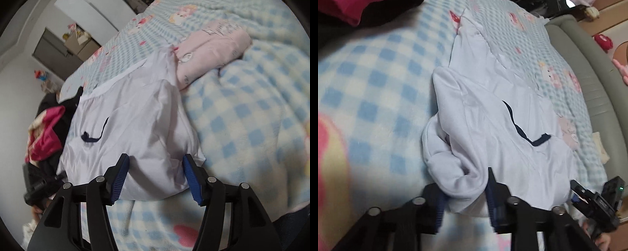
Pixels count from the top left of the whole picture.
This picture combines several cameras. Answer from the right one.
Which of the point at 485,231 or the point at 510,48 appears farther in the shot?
the point at 510,48

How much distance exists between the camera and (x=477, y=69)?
0.207 m

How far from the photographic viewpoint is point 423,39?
0.147 meters

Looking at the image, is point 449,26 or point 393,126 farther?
point 449,26

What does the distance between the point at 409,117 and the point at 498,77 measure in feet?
0.620

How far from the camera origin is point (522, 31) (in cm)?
63.0

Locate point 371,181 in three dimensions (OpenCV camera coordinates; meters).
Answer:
(-0.059, 0.032, 0.070)

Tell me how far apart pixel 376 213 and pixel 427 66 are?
5.22 inches

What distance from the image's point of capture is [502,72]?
27.4cm

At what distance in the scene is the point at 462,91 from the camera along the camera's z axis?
14.3cm

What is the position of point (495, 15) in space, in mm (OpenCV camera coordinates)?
(94, -437, 485)

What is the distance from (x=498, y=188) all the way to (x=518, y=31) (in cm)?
72.4

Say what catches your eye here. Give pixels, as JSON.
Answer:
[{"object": "dark navy trim strip", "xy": [521, 133]}]

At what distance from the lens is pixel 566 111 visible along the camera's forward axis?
0.544 metres

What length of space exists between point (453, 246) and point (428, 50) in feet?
0.620

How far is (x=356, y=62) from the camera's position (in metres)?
0.087

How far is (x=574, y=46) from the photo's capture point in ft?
3.016
